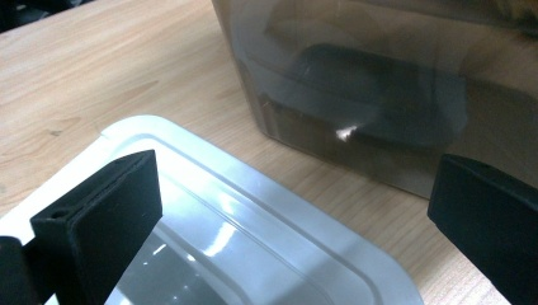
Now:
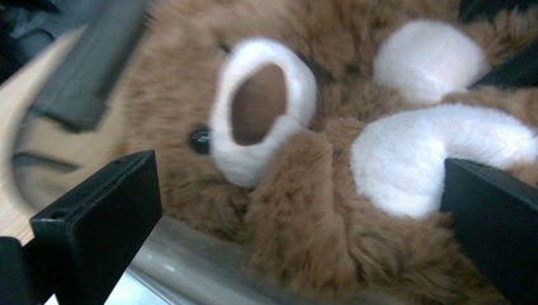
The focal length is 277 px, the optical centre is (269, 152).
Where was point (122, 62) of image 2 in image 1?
out of view
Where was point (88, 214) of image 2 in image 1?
on the gripper
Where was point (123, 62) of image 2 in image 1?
out of view
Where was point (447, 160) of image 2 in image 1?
out of view
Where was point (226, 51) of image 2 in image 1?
out of view
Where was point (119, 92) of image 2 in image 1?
out of view
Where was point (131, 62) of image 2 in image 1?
out of view
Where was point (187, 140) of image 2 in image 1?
out of view
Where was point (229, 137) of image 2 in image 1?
out of view
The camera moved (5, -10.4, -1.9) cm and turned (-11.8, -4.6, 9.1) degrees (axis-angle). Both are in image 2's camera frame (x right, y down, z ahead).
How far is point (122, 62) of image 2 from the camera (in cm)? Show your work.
Match in image 1: out of view, so can't triangulate
Depth ≈ 14.1 cm
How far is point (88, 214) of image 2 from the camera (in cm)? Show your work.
Match in image 1: it moves with the camera, so can't triangulate
Depth ≈ 6.0 cm
